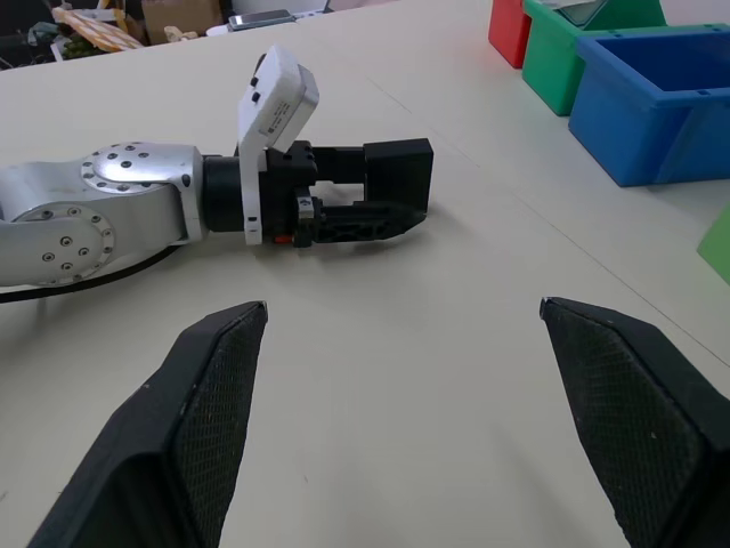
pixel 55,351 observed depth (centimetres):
24.5
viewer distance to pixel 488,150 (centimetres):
38.6
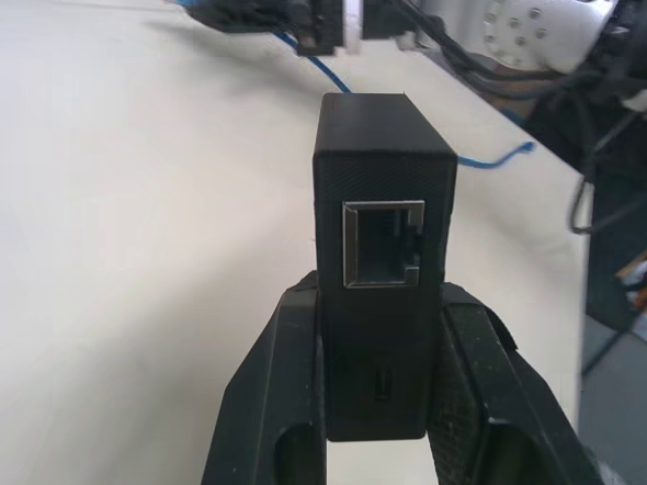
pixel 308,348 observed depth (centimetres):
6.8
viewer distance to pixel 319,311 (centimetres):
7.5
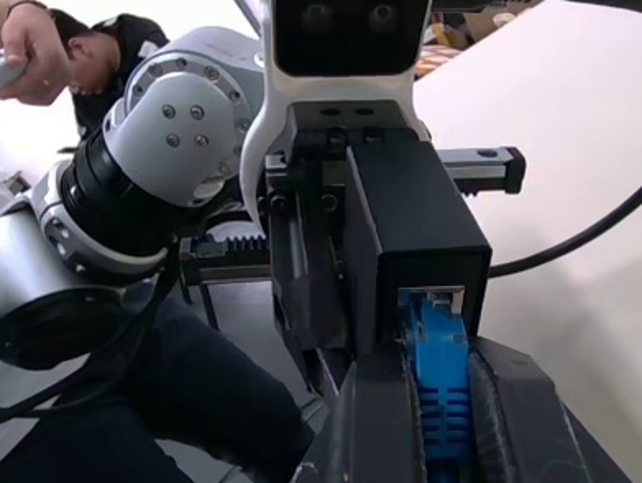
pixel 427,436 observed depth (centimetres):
7.9
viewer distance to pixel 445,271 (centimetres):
10.9
